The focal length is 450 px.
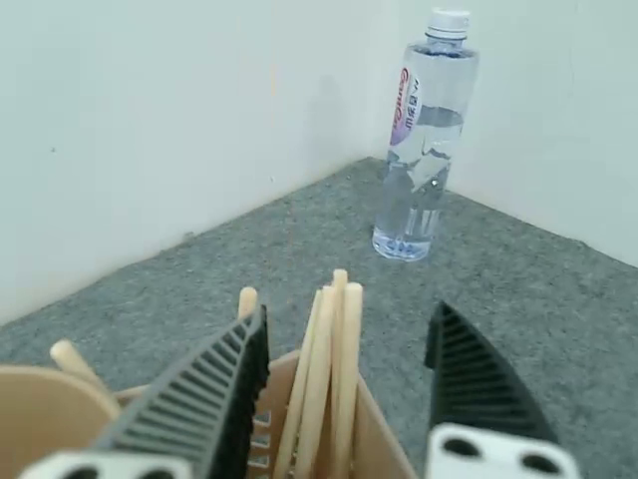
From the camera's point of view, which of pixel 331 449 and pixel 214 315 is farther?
pixel 214 315

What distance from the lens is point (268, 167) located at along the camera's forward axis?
537 millimetres

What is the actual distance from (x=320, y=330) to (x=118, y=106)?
31.0 centimetres

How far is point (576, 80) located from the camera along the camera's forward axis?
1.522ft

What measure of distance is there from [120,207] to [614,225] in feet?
1.672

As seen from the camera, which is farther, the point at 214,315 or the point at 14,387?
the point at 214,315

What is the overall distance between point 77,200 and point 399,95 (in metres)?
0.289

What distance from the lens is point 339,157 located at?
0.637 meters

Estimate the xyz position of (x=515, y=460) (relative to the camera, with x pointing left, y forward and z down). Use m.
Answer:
(-0.031, 0.071, 0.035)

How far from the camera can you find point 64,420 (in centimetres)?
12.2

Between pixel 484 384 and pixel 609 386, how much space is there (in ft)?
1.122

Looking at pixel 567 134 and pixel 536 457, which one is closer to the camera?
pixel 536 457

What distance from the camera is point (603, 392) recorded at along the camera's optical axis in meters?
0.351

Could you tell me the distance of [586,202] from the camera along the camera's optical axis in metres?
0.502

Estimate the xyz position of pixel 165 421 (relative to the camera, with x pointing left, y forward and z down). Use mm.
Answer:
(28, 84, 34)

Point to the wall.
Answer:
[151,120]

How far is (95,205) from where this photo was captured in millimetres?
390

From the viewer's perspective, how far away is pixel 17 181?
1.101 feet

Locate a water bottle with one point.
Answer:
[425,151]
